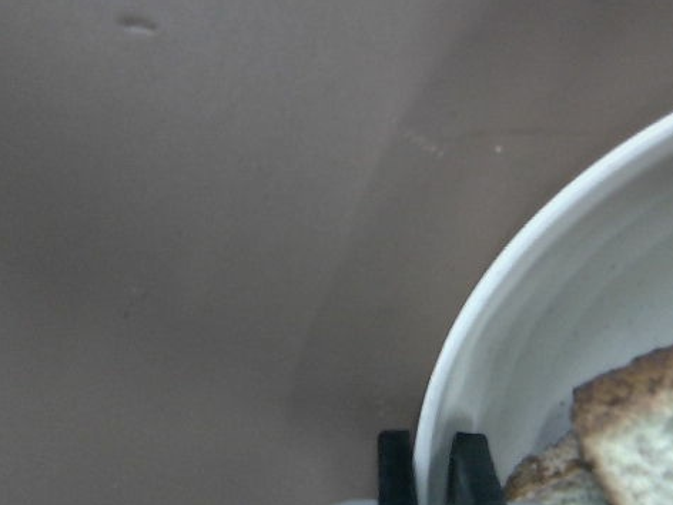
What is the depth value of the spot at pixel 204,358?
approximately 0.151 m
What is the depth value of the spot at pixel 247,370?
approximately 0.152 m
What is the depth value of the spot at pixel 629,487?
approximately 0.146 m
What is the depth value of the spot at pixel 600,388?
approximately 0.153 m
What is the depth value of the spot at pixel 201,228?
approximately 0.141 m
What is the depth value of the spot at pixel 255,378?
approximately 0.153 m
